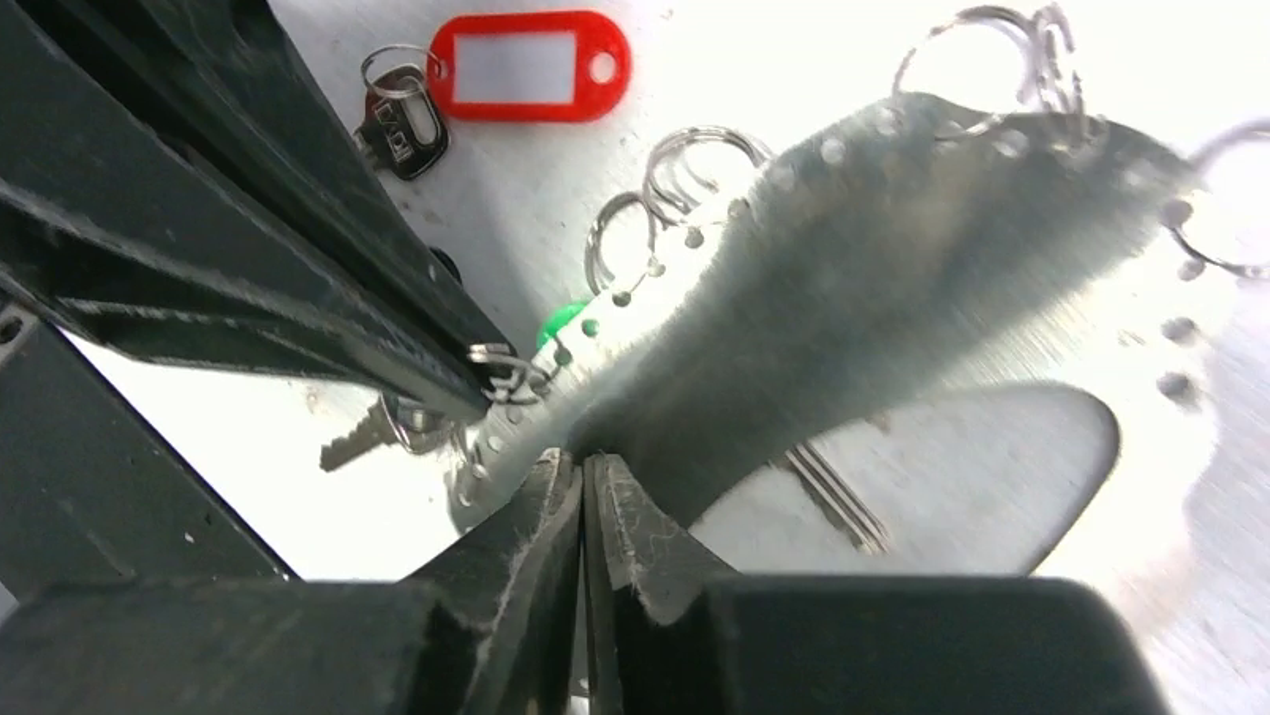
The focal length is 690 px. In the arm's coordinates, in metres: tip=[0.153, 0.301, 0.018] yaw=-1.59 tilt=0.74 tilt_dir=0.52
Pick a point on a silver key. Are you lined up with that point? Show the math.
Silver key: at (802, 462)
Going straight down, the gripper lands at: (592, 453)
Error right in the picture: about 0.044 m
Error up in the picture: about 0.001 m
Picture right, in the arm's axes = (cos(yaw), sin(yaw)) = (cos(-1.59), sin(-1.59)) = (-0.019, -1.000)
Picture up, in the arm's axes = (-sin(yaw), cos(yaw)) = (1.000, -0.019)
Move = error right * picture right + error up * picture up = 0.044 * (-0.019, -1.000) + 0.001 * (1.000, -0.019) = (0.000, -0.044) m
New position = tip + move = (0.153, 0.301) + (0.000, -0.044) = (0.153, 0.257) m
Length of the move = sqrt(0.000^2 + (-0.044)^2) = 0.044 m
Lined up (within 0.02 m)? 0.044 >= 0.02, so no
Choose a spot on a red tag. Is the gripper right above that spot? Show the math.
Red tag: at (522, 67)
Going straight down, the gripper lands at: (592, 453)
Error right in the picture: about -0.022 m
Error up in the picture: about 0.083 m
Picture right, in the arm's axes = (cos(yaw), sin(yaw)) = (cos(-1.59), sin(-1.59)) = (-0.019, -1.000)
Picture up, in the arm's axes = (-sin(yaw), cos(yaw)) = (1.000, -0.019)
Move = error right * picture right + error up * picture up = -0.022 * (-0.019, -1.000) + 0.083 * (1.000, -0.019) = (0.083, 0.020) m
New position = tip + move = (0.153, 0.301) + (0.083, 0.020) = (0.236, 0.321) m
Length of the move = sqrt(0.083^2 + 0.020^2) = 0.085 m
Lined up (within 0.02 m)? 0.085 >= 0.02, so no
